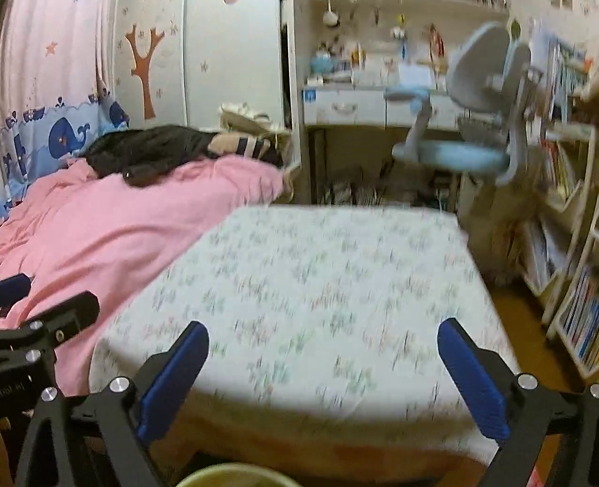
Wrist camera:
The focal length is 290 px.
viewer distance to the surface at column 235, row 159 (cm) = 91.5
the surface at column 302, row 230 / the surface at column 412, row 85 distance (cm) = 148.6
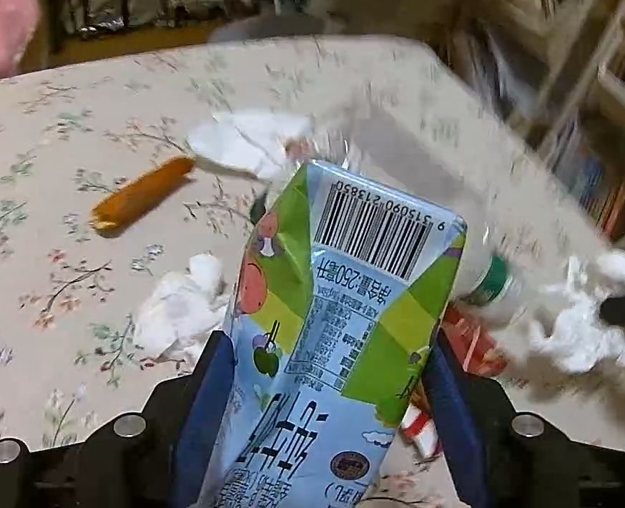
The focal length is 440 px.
viewer distance to the surface at column 562, row 125 (cm) = 80.7
the surface at column 553, row 463 / the surface at column 374, row 453 distance (cm) = 5.1
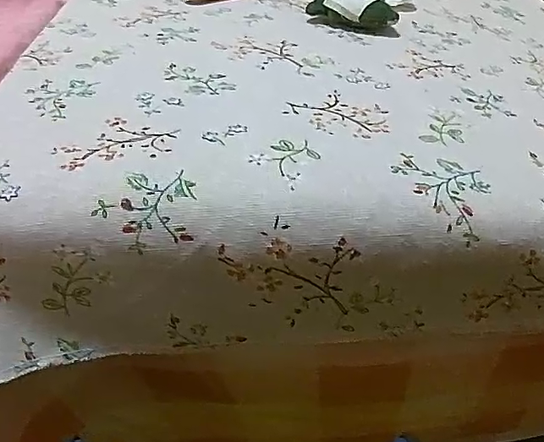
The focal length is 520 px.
viewer distance to the surface at column 57, row 4 (cm) = 42.3
the surface at column 266, row 286 / the surface at column 133, row 221 distance (cm) = 6.2
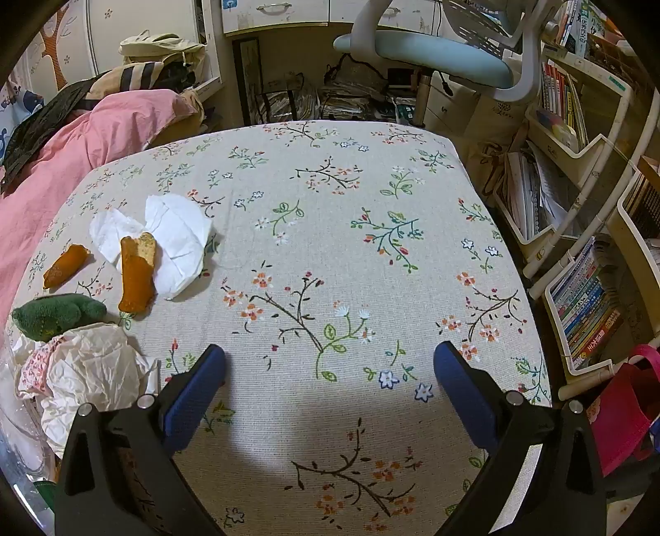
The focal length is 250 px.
viewer distance to the surface at column 443, row 341 (cm) = 10.2
the surface at column 366, row 332 / the surface at column 371, row 200 distance (cm) = 9.6
